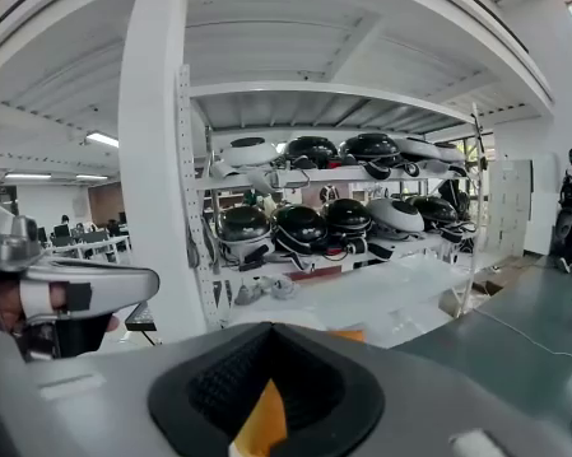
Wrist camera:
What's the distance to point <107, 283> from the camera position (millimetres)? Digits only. 90
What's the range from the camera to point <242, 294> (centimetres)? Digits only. 130.0
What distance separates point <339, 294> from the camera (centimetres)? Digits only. 129.4
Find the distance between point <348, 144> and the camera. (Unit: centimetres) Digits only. 111.8
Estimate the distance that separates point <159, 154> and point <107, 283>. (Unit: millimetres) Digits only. 708
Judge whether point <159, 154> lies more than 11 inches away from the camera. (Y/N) Y
